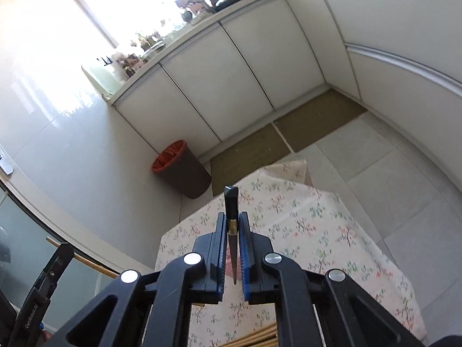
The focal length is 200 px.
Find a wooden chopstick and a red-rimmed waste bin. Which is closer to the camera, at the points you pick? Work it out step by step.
Wooden chopstick: pixel (272, 342), depth ≈ 28.7 cm
Red-rimmed waste bin: pixel (176, 164), depth ≈ 106.4 cm
Compare the depths: 28.7 < 106.4
Closer: wooden chopstick
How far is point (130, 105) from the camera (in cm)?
109.7
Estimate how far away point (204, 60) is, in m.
1.007
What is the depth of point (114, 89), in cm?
109.7
